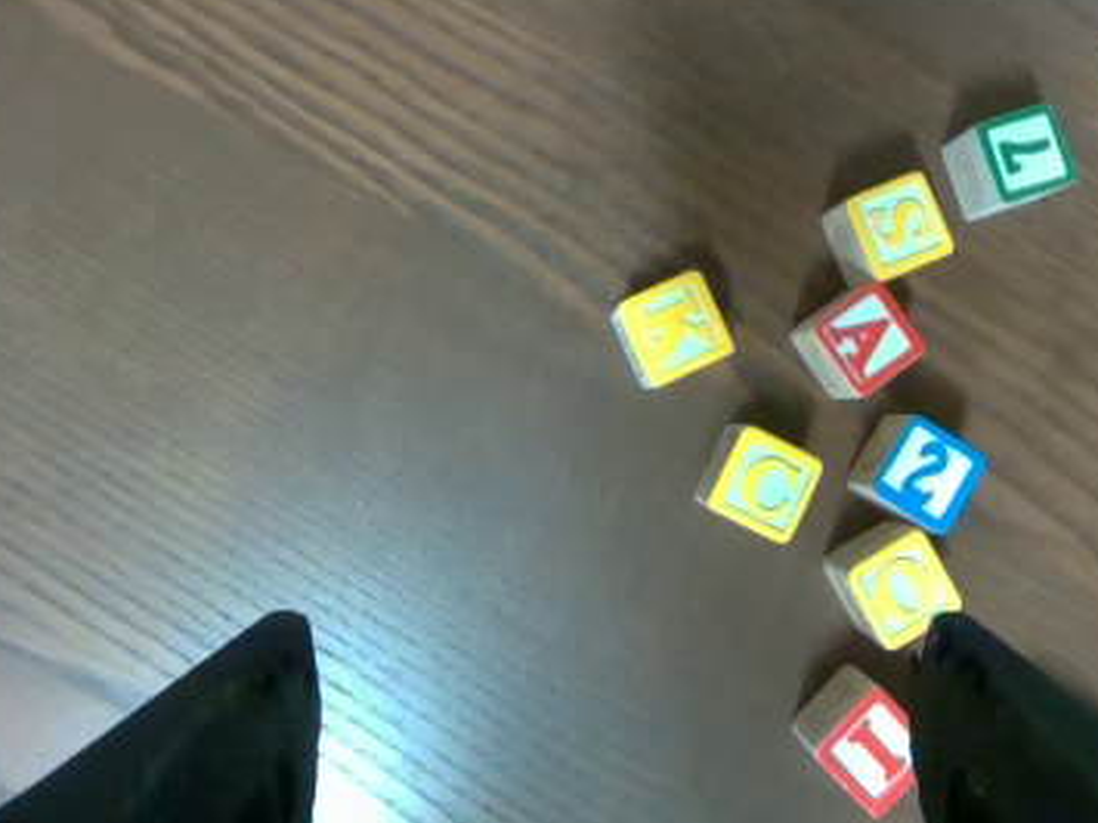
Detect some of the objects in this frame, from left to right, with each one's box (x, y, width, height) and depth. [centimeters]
1. yellow letter block: [612, 269, 121, 121], 32.9 cm
2. yellow letter block: [696, 427, 127, 118], 32.6 cm
3. plain wooden block: [792, 665, 124, 152], 32.1 cm
4. plain wooden block: [792, 282, 133, 117], 33.3 cm
5. plain wooden block: [823, 173, 133, 109], 33.8 cm
6. yellow letter block: [823, 520, 139, 130], 32.7 cm
7. plain wooden block: [847, 415, 143, 120], 33.0 cm
8. plain wooden block: [943, 105, 136, 115], 34.4 cm

